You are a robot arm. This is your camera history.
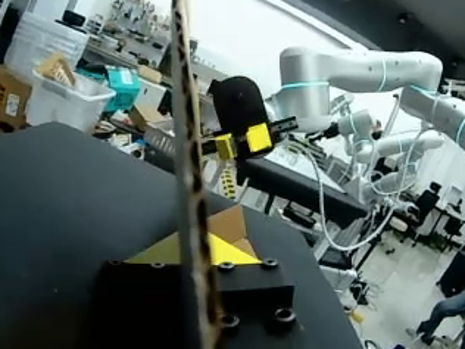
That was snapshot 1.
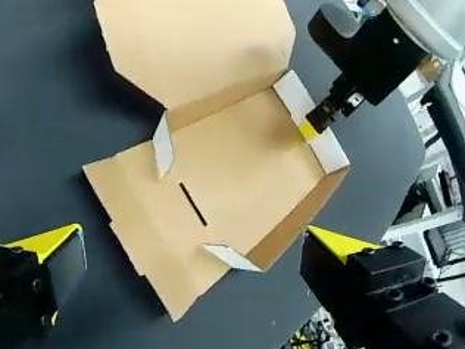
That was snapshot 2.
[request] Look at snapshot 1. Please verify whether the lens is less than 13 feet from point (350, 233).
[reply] yep
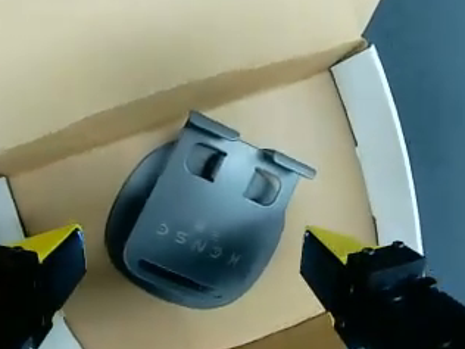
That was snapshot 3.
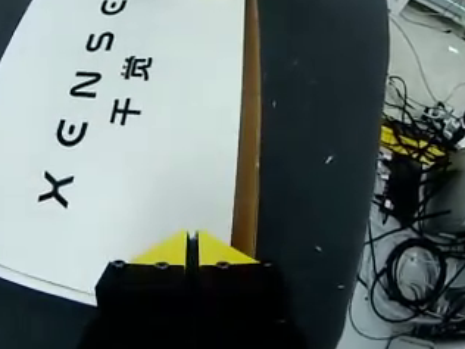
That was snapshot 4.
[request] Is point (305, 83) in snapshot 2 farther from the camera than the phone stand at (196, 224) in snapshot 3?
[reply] yep
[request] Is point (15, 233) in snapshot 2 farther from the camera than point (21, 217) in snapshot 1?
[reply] nope
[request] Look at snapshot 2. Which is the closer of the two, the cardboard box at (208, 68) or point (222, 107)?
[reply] cardboard box at (208, 68)
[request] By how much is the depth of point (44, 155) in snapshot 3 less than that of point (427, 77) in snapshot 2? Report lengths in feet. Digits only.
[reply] 11
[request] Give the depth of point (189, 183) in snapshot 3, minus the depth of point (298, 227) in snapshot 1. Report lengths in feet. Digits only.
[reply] -7
